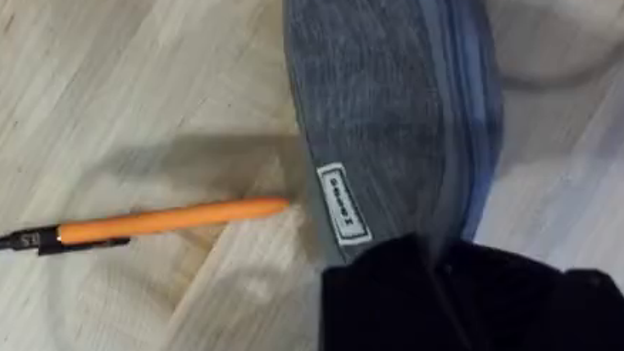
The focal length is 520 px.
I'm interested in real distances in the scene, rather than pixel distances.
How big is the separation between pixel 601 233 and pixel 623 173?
1.37 inches

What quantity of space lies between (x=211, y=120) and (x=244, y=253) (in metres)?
0.071

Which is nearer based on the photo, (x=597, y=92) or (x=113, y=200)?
(x=113, y=200)

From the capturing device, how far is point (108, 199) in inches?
10.37

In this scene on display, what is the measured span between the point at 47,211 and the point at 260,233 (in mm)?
108

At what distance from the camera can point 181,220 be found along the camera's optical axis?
25.8cm

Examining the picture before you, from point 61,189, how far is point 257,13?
0.134 metres

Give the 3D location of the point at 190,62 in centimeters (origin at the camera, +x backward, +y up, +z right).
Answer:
(-27.1, 5.8, -6.3)

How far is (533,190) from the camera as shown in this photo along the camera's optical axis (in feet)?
0.922

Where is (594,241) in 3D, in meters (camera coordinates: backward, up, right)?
(-0.282, -0.036, 0.154)

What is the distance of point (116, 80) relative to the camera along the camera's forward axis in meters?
0.267

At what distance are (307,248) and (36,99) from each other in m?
0.157

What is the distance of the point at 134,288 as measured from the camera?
262 millimetres

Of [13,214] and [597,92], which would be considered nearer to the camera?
[13,214]

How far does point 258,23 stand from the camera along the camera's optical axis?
27.4cm

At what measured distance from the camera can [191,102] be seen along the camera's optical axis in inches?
10.61

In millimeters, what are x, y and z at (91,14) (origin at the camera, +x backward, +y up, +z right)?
(-268, 81, -112)

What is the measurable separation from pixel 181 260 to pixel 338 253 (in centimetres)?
8.1

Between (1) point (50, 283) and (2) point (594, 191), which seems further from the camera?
(2) point (594, 191)

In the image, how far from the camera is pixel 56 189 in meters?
0.262

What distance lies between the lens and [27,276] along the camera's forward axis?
10.16 inches
